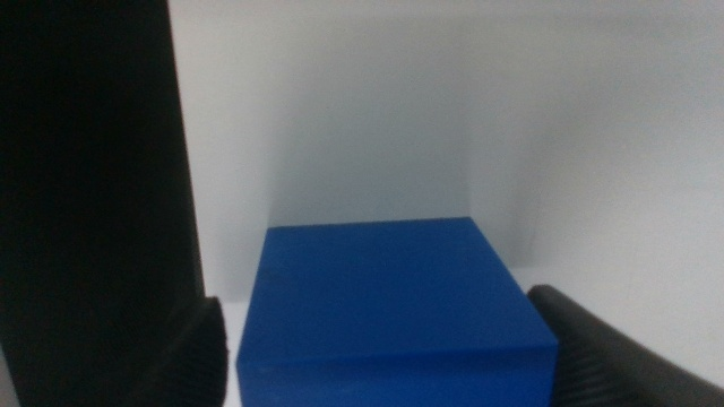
<question>How far off is the blue cube from the fingertips in each gripper direction, in cm?</question>
<answer>right by 0.3, up by 1.6, back by 1.8</answer>
